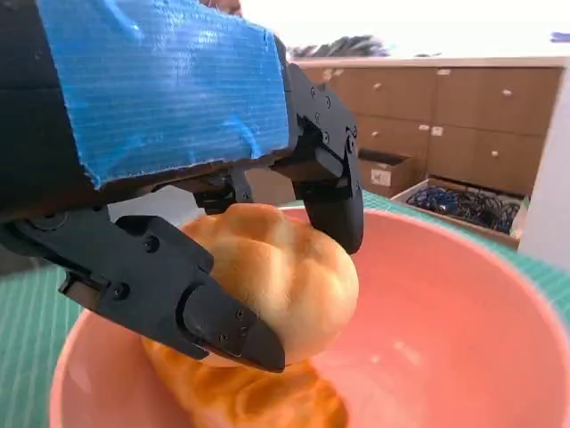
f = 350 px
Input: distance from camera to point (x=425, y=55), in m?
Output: 1.90 m
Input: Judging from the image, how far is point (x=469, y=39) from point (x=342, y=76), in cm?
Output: 74 cm
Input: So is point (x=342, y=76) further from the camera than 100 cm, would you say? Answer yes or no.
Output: yes
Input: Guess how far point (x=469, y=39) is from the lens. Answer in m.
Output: 1.94 m
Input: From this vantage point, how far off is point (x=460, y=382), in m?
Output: 0.18 m
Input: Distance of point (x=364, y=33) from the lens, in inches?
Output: 95 in
